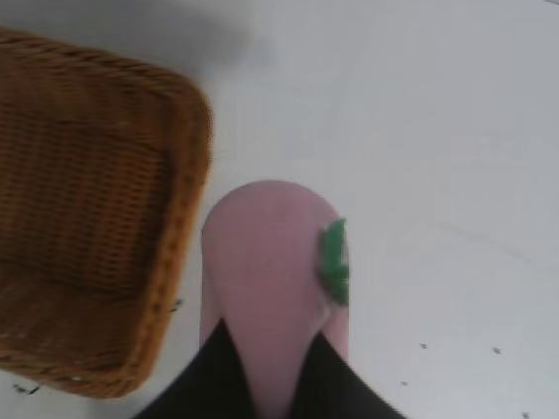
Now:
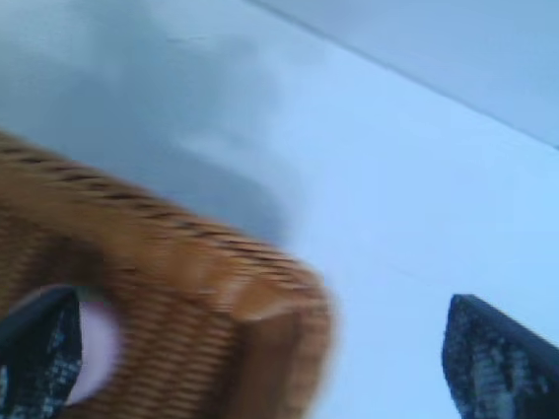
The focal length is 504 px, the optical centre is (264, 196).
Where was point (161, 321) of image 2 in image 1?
[95, 160]
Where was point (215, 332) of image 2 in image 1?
[140, 163]
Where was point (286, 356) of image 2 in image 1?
[178, 154]
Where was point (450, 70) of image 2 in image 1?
out of view
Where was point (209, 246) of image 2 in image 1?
[99, 70]
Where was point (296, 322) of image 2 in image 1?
[180, 124]
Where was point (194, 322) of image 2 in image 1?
[122, 157]
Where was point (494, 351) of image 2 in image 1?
on the gripper
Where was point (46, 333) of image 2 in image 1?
on the gripper
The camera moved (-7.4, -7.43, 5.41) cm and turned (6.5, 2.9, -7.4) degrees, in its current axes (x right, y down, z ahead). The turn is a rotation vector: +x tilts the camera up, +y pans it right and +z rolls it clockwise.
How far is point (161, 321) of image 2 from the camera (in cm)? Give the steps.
In image 1: (95, 160)
Lens distortion: small
With the camera's turn undone = (95, 160) rotated by (-6.5, -2.9, 7.4) degrees = (69, 194)
Disparity in y = 194 - 321 = -127 px
Pixels from centre = 194 - 196 = -2 px
Depth = (focal length * move down - pixels from centre * move ahead) / disparity = (504 * (-7.43) - (-2) * 5.41) / (-127) = (-3744.72 - (-10.82)) / (-127) = -3733.9 / (-127) = 29.4 cm
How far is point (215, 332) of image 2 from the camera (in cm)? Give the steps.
In image 1: (140, 163)
Lens distortion: small
With the camera's turn undone = (140, 163) rotated by (-6.5, -2.9, 7.4) degrees = (115, 202)
Disparity in y = 202 - 332 = -130 px
Pixels from centre = 202 - 196 = 6 px
Depth = (focal length * move down - pixels from centre * move ahead) / disparity = (504 * (-7.43) - 6 * 5.41) / (-130) = (-3744.72 - 32.46) / (-130) = -3777.18 / (-130) = 29.1 cm
